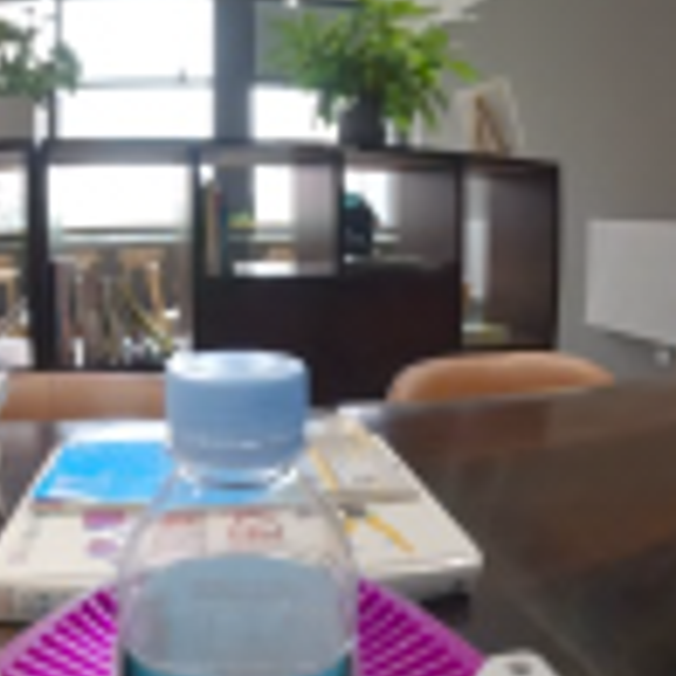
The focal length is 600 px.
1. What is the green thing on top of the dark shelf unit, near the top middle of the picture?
It is a leafy potted plant.
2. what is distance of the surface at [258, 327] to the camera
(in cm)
146.8 cm.
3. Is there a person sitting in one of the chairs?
No
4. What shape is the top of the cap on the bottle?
Round
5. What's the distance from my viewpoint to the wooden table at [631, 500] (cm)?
45.4 cm.
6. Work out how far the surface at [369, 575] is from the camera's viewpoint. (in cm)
30.8 cm.
